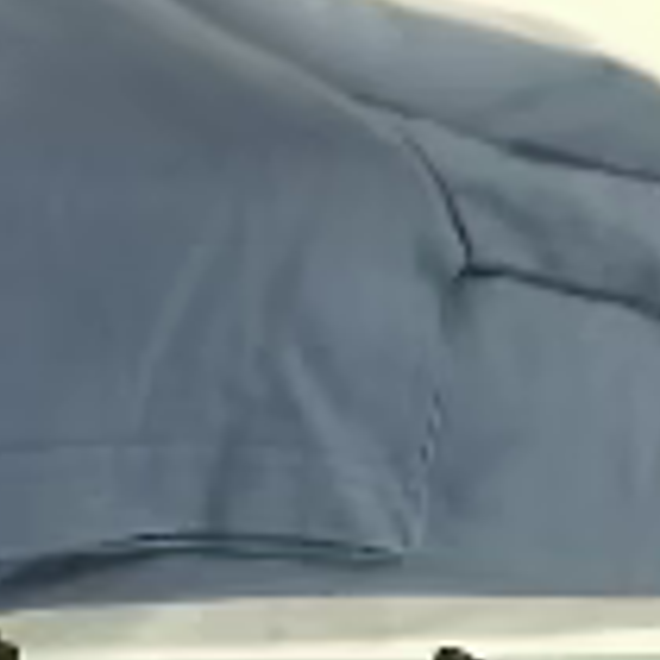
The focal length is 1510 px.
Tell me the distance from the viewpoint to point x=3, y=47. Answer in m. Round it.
0.35 metres.
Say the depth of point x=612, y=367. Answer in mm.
450 millimetres.
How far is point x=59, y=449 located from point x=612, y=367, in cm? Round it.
18 centimetres.
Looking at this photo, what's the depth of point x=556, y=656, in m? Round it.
0.42 metres.
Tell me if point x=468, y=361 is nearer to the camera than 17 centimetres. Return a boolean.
False
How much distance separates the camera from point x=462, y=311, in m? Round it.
0.42 metres.
